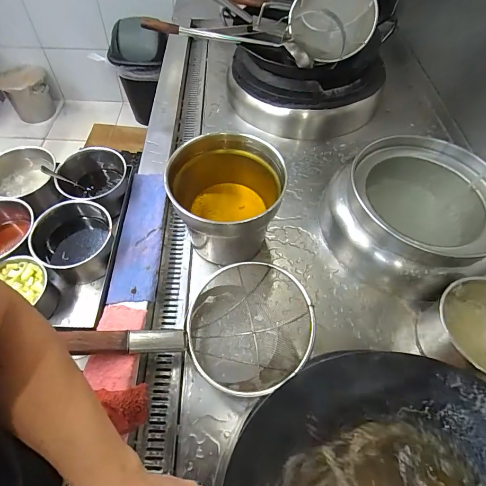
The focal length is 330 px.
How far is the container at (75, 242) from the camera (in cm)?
69.7
